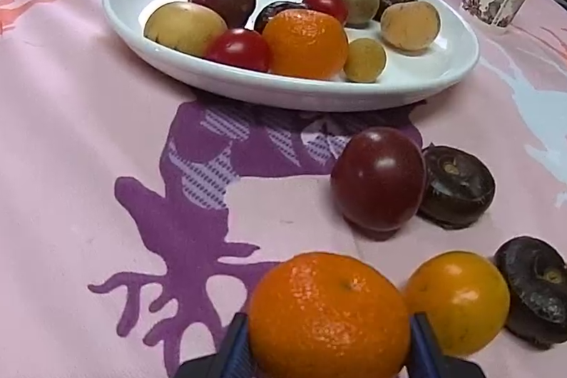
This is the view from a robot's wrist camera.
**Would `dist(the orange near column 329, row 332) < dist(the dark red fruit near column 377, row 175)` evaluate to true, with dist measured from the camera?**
yes

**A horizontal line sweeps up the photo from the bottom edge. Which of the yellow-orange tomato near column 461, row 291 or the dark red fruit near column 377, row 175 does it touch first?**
the yellow-orange tomato

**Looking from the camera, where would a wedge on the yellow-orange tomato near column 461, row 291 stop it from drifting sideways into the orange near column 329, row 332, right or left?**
left

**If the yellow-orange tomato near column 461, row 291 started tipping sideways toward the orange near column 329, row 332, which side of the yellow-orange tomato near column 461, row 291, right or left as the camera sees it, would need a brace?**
left

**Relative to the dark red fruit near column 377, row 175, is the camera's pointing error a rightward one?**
no

